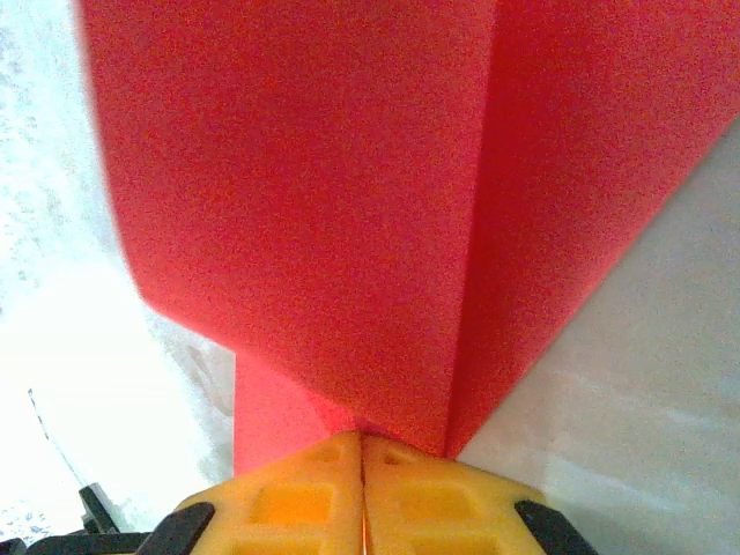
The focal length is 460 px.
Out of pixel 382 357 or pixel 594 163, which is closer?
pixel 594 163

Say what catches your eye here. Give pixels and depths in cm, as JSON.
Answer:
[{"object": "creased red paper", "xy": [348, 197], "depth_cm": 6.7}]

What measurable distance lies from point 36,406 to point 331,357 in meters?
0.709

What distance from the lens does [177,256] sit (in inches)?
4.66

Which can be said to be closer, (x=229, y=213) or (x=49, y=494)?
(x=229, y=213)

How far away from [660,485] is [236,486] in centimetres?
5.7

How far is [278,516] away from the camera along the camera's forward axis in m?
0.070

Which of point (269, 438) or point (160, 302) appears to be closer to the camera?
point (269, 438)

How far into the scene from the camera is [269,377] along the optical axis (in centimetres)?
10.3

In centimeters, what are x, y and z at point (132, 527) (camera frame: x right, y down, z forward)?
(-19.6, 20.2, 37.0)

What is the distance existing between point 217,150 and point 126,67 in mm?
44

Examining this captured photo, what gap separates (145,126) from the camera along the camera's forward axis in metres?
0.109

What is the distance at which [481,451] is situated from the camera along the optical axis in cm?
7.1

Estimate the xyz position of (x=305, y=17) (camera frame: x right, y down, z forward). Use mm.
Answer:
(-9, -35, 60)

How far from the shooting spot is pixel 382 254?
6.6cm

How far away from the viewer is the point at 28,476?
63.2 centimetres

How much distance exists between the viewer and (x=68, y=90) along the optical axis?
0.144m
